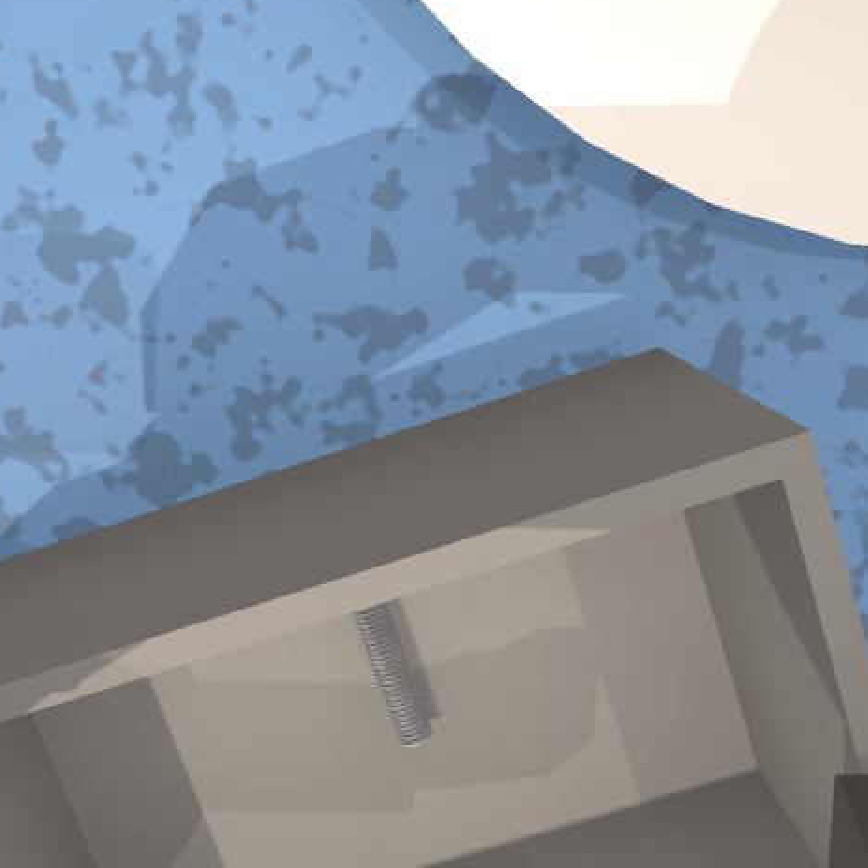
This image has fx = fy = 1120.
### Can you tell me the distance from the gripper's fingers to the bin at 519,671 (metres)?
0.077 m

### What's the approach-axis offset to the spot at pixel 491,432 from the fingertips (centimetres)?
5.0 cm

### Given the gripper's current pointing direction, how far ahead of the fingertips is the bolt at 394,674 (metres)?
0.063 m

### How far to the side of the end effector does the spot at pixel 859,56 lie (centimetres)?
right: 7.5 cm

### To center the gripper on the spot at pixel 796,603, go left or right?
right

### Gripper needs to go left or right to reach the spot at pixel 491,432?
right

